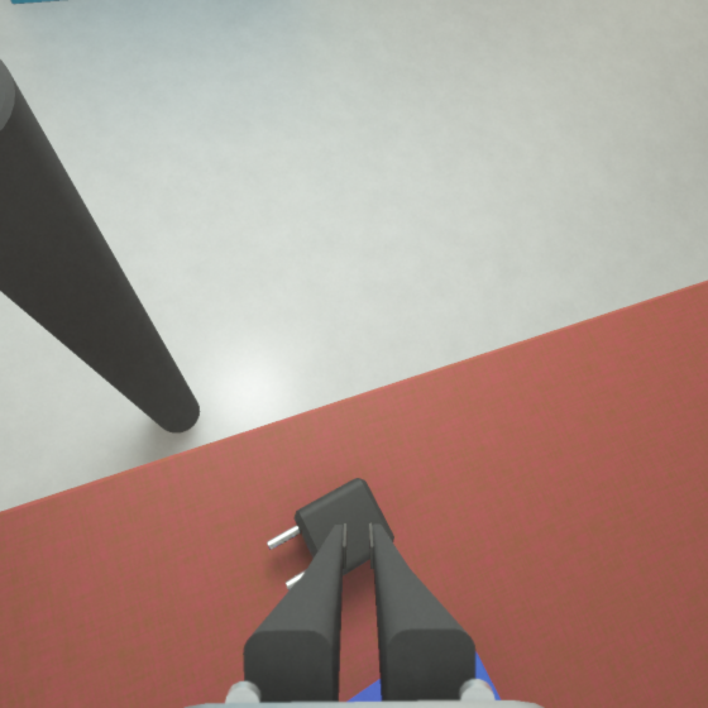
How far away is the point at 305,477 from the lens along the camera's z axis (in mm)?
238

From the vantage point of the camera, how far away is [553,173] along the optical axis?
1429 millimetres

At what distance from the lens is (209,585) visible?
216mm

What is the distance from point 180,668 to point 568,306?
4.248 ft

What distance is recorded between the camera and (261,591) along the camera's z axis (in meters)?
0.22

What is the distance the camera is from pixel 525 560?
0.24 m

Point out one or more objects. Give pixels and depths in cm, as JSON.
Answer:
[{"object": "plug", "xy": [333, 511], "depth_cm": 21.6}]

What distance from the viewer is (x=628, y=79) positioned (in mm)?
1624

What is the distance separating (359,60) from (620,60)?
0.93 meters

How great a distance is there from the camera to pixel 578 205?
1410mm

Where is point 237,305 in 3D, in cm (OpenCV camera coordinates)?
(-27.3, -11.4, 112.2)

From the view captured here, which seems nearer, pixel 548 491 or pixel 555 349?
pixel 548 491

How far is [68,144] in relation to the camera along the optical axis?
1169 mm

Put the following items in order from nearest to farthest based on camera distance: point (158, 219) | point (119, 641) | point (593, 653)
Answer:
point (119, 641), point (593, 653), point (158, 219)

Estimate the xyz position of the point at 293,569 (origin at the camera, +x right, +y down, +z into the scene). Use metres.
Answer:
(-0.028, 0.100, 0.224)

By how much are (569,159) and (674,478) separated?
1.44m

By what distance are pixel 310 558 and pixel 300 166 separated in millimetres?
1209

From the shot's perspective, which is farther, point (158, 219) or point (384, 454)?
point (158, 219)
